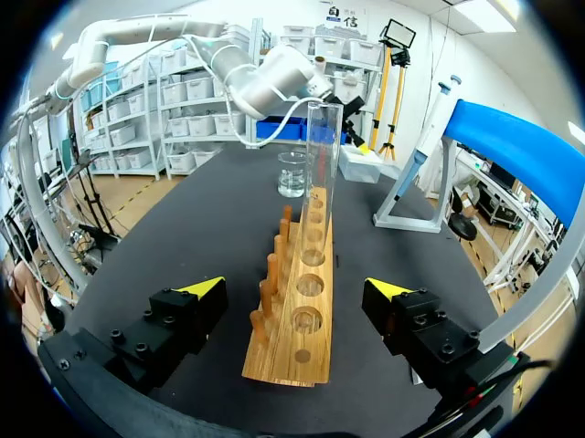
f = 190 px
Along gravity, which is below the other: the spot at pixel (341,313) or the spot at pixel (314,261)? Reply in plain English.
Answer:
The spot at pixel (341,313) is lower.
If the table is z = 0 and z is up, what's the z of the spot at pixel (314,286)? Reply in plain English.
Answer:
It's 7.9 centimeters up.
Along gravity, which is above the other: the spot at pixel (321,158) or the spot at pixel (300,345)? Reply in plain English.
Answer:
It's the spot at pixel (321,158).
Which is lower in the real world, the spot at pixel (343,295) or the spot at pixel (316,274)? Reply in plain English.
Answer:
It's the spot at pixel (343,295).
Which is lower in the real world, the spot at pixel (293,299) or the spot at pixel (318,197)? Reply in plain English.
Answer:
It's the spot at pixel (293,299).
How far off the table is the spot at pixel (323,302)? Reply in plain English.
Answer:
Its height is 8.7 centimeters.
